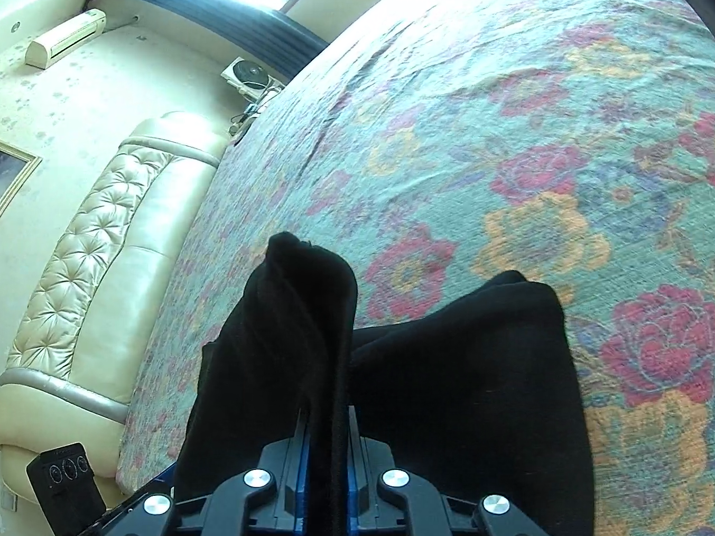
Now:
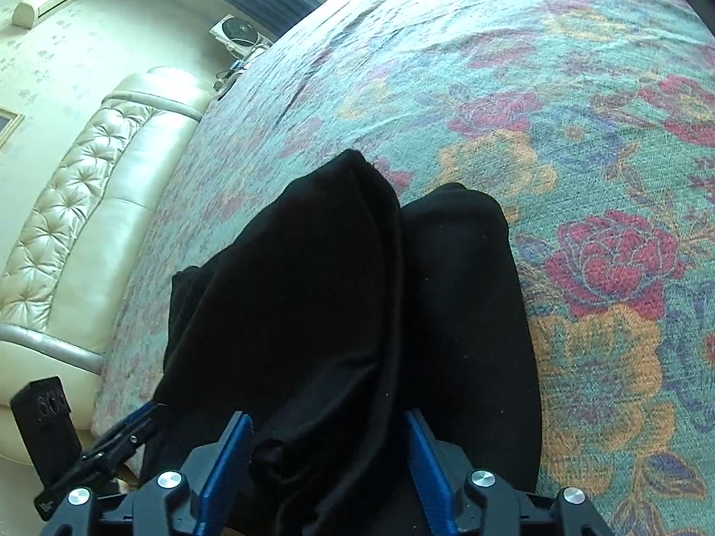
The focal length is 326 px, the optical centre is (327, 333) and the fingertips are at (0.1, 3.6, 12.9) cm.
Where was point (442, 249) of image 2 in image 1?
[501, 345]
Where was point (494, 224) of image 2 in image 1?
[552, 316]
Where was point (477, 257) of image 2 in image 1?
[536, 350]
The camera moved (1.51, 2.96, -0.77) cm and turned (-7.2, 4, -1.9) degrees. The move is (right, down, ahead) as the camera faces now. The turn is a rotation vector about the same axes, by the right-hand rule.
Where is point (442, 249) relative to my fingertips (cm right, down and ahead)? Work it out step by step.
Same point in image 1: (501, 345)
Lens distortion: too large to triangulate
Depth by eye ≈ 12.8 cm
Right of the camera ≈ 4.8 cm
Down from the camera ≈ -3.6 cm
From the fingertips = (right, down, depth) − fingertips = (4.8, -3.6, 12.8) − (0.1, 3.6, 12.9) = (4.7, -7.2, -0.1) cm
Between the fingers? no
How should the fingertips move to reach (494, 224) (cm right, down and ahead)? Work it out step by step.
Same point in image 1: (552, 316)
Lens distortion: too large to triangulate
Depth by eye ≈ 12.0 cm
Right of the camera ≈ 7.1 cm
Down from the camera ≈ -4.6 cm
From the fingertips = (right, down, depth) − fingertips = (7.1, -4.6, 12.0) − (0.1, 3.6, 12.9) = (7.0, -8.2, -0.9) cm
Between the fingers? no
